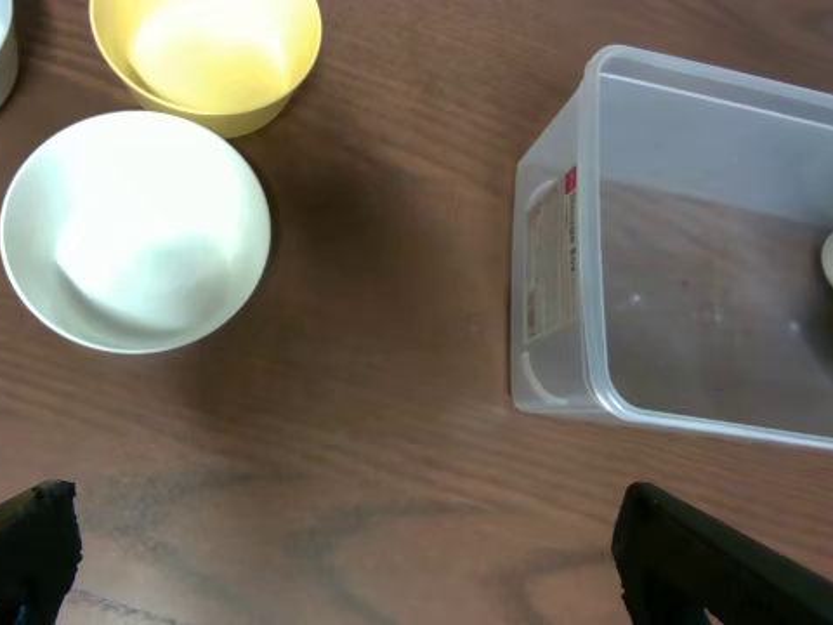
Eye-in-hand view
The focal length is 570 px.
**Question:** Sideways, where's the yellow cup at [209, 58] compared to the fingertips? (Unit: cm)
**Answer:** 7.8 cm to the left

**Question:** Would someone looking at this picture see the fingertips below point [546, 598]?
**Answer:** no

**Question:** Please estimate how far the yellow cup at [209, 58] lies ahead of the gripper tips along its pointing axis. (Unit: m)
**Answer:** 0.301 m

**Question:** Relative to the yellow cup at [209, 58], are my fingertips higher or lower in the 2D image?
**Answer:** lower

